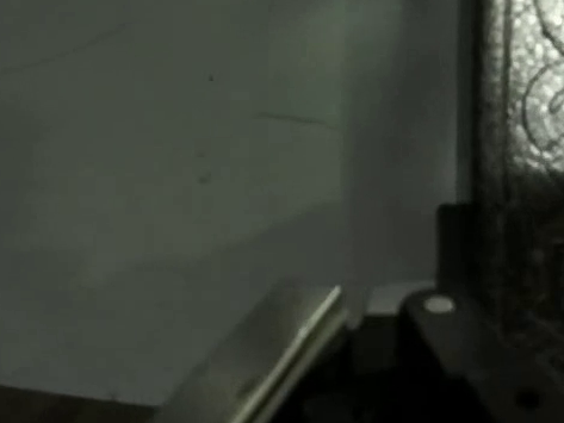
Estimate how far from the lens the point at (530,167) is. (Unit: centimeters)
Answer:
Close to 15.2 cm.
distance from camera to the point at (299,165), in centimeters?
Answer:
20.4 cm, roughly.
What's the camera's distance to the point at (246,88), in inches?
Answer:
Its depth is about 8.1 in.
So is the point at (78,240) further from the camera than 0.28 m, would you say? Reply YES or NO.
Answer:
NO
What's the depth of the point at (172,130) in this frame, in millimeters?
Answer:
214 mm or so.
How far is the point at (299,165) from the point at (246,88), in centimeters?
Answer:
They're about 2.2 cm apart.
